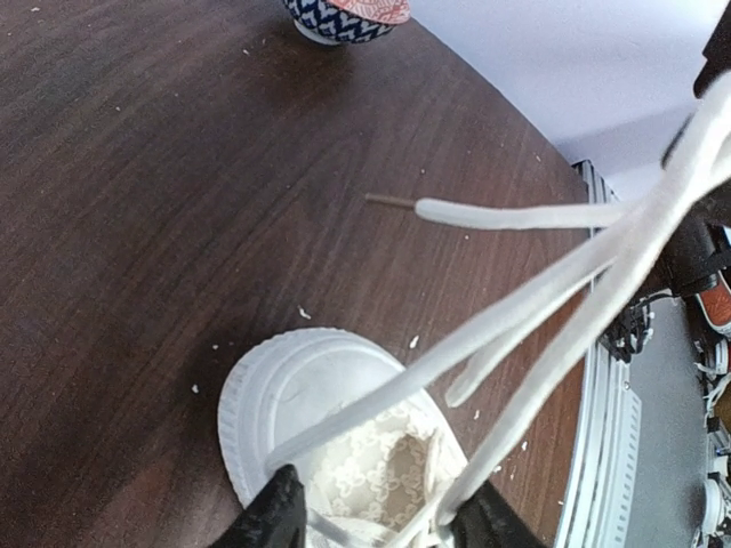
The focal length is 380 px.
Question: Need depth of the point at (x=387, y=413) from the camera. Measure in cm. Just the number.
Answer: 14.5

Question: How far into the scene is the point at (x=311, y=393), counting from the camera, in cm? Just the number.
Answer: 12.9

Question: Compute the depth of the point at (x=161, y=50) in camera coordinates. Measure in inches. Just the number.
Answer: 7.7

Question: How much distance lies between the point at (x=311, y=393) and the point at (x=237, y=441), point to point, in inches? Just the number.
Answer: 1.3

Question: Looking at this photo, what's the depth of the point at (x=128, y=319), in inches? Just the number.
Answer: 5.8

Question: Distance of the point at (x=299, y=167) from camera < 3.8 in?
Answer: no

